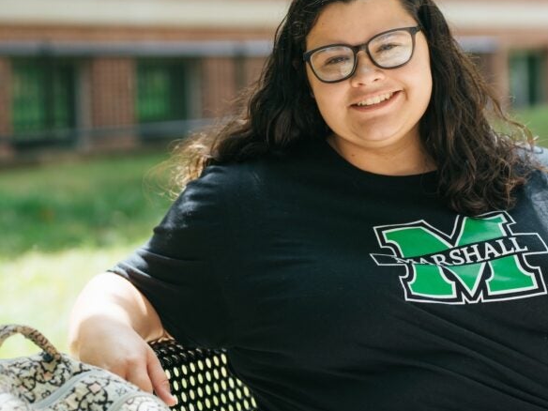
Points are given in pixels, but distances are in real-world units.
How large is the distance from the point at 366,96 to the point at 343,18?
167 mm

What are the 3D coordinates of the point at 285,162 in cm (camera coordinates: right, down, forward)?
(2, -9, 241)

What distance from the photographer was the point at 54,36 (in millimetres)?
12728

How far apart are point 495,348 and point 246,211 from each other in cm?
55

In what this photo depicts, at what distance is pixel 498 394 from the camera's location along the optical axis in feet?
7.11

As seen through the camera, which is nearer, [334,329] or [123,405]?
[123,405]

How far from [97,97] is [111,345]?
1116 centimetres

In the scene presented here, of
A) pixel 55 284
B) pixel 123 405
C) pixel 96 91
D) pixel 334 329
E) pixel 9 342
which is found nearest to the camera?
pixel 123 405

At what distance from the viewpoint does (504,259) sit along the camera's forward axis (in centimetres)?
227

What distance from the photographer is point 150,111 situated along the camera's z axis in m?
14.0

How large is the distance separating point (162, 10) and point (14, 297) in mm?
9001

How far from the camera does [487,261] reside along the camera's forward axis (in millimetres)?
2260

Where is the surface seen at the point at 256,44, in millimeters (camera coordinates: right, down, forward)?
(-224, -2075, 14648)

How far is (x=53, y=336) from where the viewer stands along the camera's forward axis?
15.5 feet

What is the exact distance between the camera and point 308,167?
7.88 feet

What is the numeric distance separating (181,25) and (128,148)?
7.40 ft

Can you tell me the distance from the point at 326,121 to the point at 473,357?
2.02 ft

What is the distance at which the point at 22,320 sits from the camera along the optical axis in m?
4.92

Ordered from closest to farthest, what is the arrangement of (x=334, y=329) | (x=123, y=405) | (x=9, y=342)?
(x=123, y=405) → (x=334, y=329) → (x=9, y=342)

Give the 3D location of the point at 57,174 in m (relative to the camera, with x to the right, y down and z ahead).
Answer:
(-1.92, -0.28, 10.09)

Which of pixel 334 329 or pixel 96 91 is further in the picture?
pixel 96 91

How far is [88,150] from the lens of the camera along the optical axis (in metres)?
12.2

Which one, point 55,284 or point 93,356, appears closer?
point 93,356
